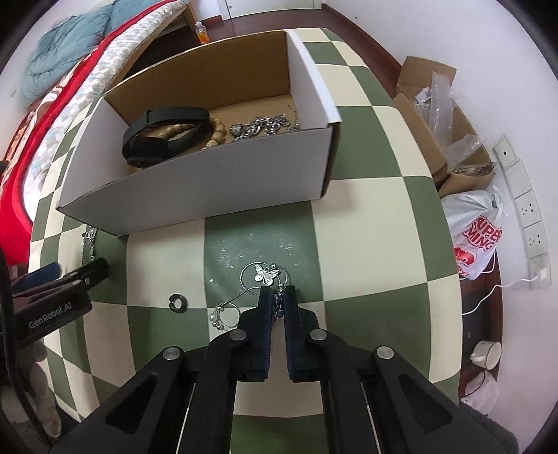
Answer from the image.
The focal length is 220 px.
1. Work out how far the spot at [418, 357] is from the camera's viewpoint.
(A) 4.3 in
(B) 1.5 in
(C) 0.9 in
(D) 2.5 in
A
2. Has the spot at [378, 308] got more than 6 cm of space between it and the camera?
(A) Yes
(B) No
A
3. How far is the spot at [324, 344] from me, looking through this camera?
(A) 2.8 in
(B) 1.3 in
A
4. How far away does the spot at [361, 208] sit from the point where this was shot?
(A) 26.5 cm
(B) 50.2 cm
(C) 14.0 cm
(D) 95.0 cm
C
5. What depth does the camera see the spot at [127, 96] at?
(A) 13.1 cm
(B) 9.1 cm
A
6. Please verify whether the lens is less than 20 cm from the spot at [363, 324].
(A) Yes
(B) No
A
